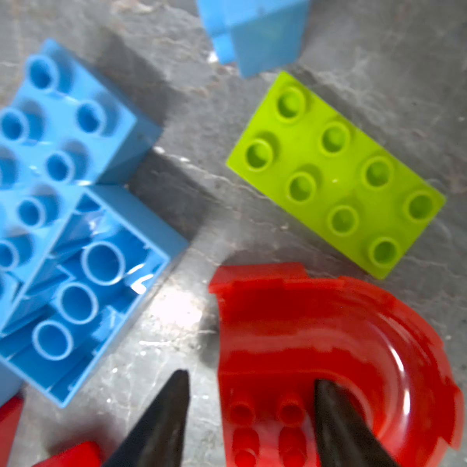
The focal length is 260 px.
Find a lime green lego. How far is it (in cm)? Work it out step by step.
Position in the image: (302, 154)
Edges: (253, 116), (414, 241)
Span in the image = sqrt((414 - 253)^2 + (241 - 116)^2) = 204 px
Real span ≈ 6.3 cm
Depth = focal length * real span / span in the image = 260 * 6.3 / 204 = 8.0 cm
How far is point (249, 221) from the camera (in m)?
0.096
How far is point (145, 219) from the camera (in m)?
0.084
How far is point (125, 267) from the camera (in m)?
0.079
